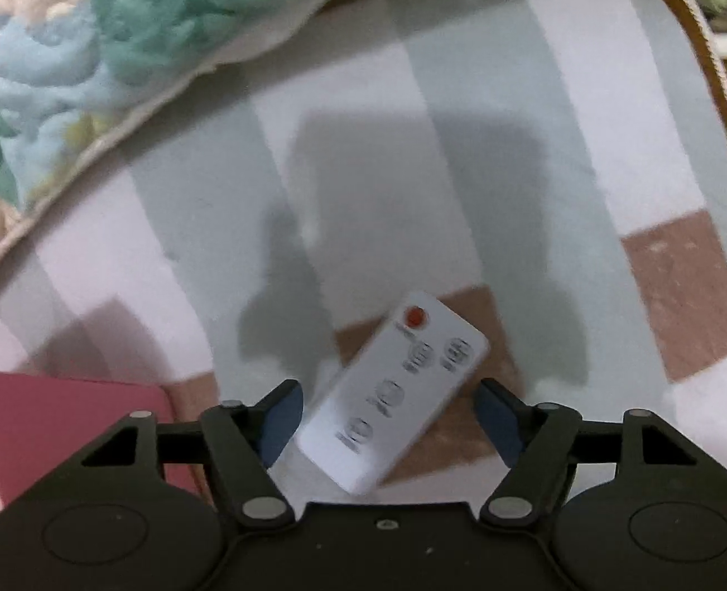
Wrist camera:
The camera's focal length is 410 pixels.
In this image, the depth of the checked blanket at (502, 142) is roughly 15.9 cm.
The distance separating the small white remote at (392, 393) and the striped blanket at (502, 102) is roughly 12.8 cm.
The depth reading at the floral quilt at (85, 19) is 7.2 cm.
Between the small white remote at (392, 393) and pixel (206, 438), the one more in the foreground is pixel (206, 438).
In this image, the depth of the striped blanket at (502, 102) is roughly 15.5 cm.
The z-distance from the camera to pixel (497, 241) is 16.4 cm.
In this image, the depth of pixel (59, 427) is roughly 11.8 cm.
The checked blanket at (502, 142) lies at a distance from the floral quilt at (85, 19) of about 15.8 cm.
